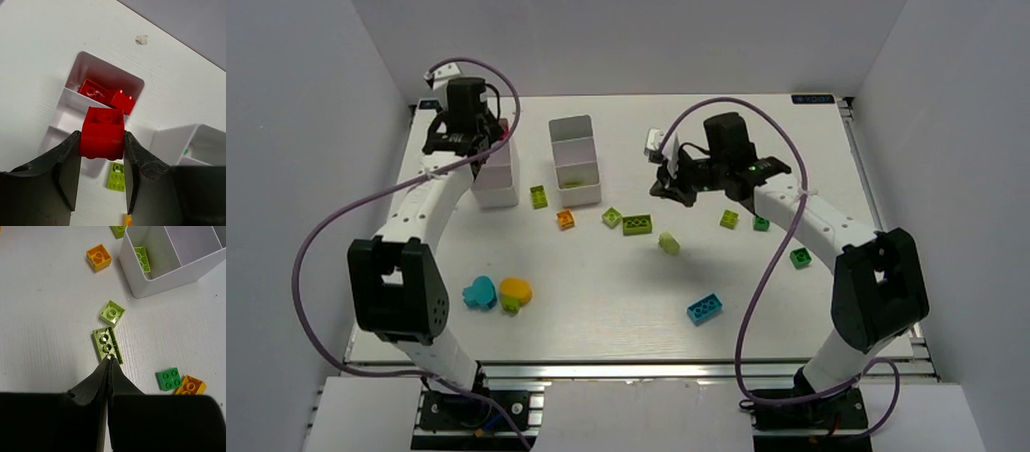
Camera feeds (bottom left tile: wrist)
the green brick at 170,379 lateral offset from the gripper axis = right 92 mm
the orange brick at 98,256 depth along approach from the jaw tips = 236 mm
the green brick at 170,379 forward separation from the fingertips along the approach axis = 62 mm
remaining stroke from the gripper tips to the long lime brick at 106,343 = 100 mm
